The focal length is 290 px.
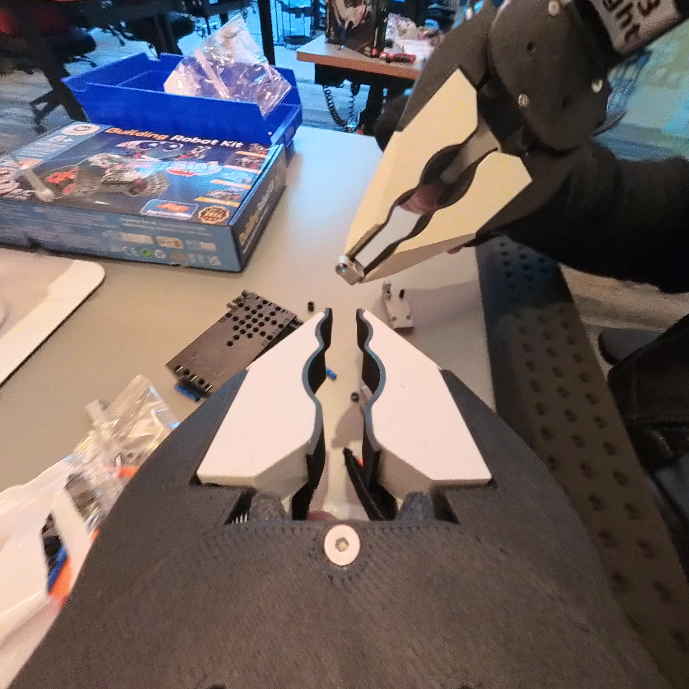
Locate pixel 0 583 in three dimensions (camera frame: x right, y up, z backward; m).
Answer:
(-0.157, -0.109, -0.132)

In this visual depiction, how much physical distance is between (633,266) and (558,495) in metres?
0.356

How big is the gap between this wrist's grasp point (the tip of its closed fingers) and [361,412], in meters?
0.124

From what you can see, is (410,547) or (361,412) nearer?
(410,547)

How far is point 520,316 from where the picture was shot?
0.305 meters

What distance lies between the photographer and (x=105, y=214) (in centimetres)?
30.1

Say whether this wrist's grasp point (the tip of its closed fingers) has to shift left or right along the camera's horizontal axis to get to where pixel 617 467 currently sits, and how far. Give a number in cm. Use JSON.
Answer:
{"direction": "right", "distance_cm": 20.3}

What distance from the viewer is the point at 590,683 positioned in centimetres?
3.6

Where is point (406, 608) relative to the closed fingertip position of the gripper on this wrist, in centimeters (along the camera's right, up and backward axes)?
(0.9, -5.4, 10.9)

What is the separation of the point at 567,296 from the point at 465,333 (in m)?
0.132

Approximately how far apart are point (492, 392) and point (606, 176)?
0.680 feet

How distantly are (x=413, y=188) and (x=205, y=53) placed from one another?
1.984 feet

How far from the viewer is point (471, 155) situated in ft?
0.531

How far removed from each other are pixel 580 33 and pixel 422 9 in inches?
115.27

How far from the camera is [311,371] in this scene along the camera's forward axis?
99 mm

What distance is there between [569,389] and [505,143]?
21.0cm

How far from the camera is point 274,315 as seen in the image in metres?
0.277

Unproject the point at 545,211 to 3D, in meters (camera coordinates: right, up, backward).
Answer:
(0.178, 0.118, -0.256)

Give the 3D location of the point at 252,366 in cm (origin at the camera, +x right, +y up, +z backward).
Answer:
(-3.1, -0.7, -9.7)

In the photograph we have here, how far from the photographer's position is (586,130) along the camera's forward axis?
146 mm

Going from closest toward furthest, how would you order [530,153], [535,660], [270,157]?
[535,660] → [530,153] → [270,157]

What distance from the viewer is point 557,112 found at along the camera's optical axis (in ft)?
0.468

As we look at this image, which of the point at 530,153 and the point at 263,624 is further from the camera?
the point at 530,153

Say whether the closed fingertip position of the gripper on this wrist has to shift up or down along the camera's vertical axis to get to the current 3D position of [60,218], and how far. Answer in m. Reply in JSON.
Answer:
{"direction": "up", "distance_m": 0.119}

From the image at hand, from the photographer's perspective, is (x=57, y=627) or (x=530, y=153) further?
(x=530, y=153)

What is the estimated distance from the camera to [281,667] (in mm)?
38

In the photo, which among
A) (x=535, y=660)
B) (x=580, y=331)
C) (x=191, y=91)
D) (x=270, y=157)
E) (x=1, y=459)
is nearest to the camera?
(x=535, y=660)
